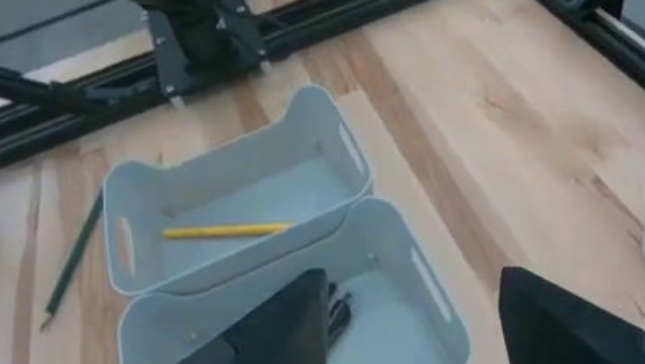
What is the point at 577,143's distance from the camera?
445 mm

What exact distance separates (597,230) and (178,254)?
349 mm

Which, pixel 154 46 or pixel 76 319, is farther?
pixel 154 46

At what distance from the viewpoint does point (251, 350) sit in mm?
70

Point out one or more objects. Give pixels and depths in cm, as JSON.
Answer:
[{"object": "yellow pencil", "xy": [227, 230], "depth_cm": 46.8}, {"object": "dark grey pencil", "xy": [71, 266], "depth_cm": 49.4}]

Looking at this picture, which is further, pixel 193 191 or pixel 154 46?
pixel 154 46

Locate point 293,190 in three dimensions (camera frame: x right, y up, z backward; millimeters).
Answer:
(-26, -8, -488)

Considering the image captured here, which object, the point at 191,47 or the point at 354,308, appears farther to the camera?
the point at 191,47

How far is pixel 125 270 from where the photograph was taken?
0.395 m

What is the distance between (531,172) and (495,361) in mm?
172

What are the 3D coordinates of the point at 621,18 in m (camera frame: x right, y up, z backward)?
(0.309, 0.169, -0.521)

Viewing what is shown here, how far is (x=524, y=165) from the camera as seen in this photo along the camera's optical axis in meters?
0.444

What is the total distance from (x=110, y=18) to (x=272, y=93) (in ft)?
8.194

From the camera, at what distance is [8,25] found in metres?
2.963

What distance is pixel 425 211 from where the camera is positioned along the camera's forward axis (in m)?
0.440

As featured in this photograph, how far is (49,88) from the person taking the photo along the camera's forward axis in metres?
0.587

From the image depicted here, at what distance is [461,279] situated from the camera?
1.285 ft

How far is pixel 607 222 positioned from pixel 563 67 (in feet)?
0.622
